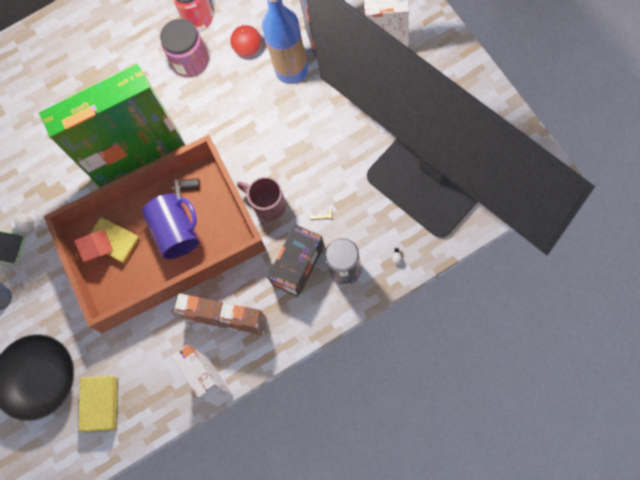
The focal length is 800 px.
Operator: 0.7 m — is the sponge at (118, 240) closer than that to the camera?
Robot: No.
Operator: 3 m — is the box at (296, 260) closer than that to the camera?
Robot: Yes.
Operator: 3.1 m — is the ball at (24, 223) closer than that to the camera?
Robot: Yes.
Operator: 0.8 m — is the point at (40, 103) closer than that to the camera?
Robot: No.
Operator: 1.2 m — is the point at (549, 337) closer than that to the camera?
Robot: No.
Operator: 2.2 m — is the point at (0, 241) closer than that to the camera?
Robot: Yes.
